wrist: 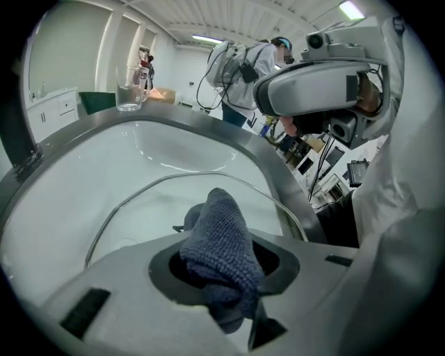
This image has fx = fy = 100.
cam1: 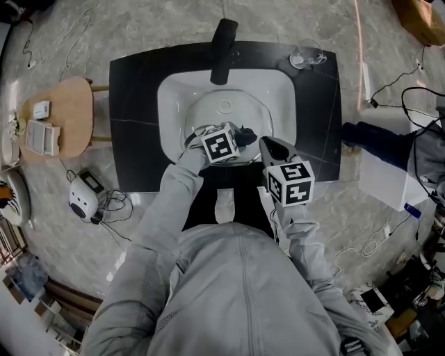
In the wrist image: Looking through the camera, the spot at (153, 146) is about 8.0 inches away.
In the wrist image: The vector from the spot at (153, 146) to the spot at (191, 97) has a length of 198.1 inches.
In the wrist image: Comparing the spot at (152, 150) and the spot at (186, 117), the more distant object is the spot at (186, 117).
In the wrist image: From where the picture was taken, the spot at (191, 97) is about 147.7 inches away.
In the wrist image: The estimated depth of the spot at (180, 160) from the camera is 8.8 inches.
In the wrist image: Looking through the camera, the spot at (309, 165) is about 82.7 inches away.
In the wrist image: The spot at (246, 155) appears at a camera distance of 8.6 inches.
